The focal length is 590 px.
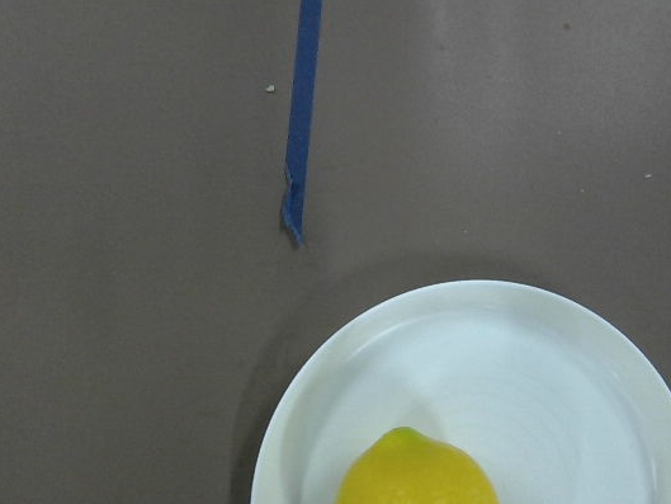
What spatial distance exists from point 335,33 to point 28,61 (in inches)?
5.11

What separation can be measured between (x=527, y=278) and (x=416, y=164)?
67 millimetres

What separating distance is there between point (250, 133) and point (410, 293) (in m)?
0.096

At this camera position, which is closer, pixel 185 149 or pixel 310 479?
pixel 310 479

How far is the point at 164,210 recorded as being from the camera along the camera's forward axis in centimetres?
25.0

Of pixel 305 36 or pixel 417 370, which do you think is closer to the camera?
pixel 417 370

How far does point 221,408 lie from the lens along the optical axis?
24.3 centimetres

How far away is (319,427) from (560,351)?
0.102 m

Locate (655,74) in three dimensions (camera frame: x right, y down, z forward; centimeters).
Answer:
(14.1, -7.8, 25.7)

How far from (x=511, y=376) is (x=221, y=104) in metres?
0.166

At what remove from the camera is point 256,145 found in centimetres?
25.3

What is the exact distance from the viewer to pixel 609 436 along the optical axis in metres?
0.233

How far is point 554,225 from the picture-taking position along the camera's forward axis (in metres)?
0.250

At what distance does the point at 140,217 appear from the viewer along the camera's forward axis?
250 mm

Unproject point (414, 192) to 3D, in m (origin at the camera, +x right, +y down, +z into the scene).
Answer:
(0.034, -0.025, 0.251)

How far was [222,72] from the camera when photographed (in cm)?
25.6

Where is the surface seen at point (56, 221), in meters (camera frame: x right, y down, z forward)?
(-0.115, -0.012, 0.249)

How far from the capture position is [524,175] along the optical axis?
0.252 metres

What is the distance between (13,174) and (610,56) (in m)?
0.260

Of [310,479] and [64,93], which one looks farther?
[64,93]

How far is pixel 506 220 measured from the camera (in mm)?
250
